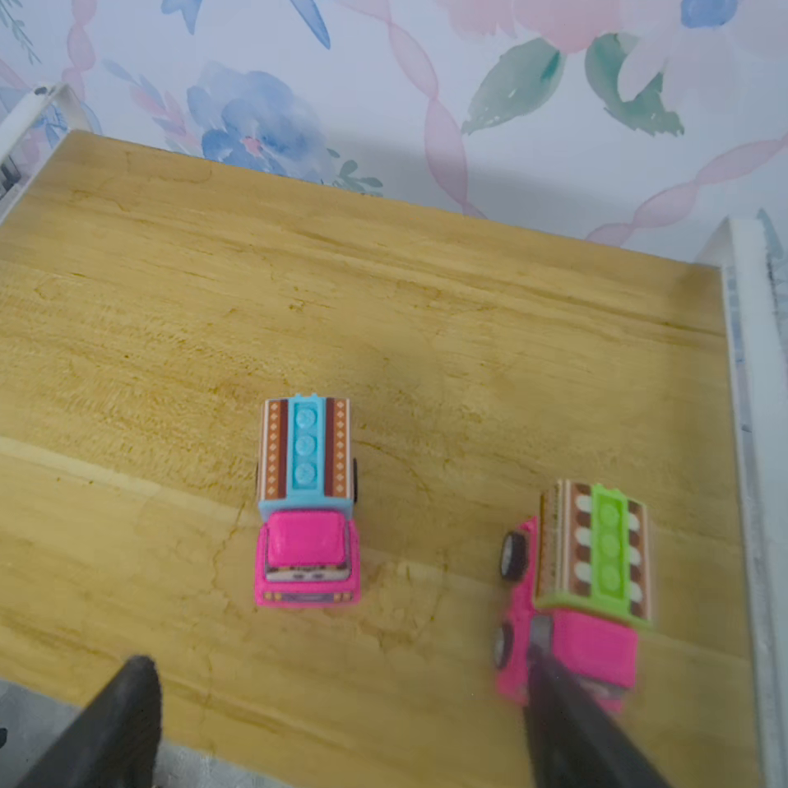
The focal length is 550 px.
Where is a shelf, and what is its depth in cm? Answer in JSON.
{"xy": [192, 306], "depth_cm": 21.2}
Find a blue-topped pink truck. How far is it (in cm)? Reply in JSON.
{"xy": [308, 509], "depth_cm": 14.3}
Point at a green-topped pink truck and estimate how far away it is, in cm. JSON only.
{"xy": [590, 569], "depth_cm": 13.3}
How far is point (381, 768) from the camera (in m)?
0.142
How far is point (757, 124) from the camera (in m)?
0.365
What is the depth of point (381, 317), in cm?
21.0
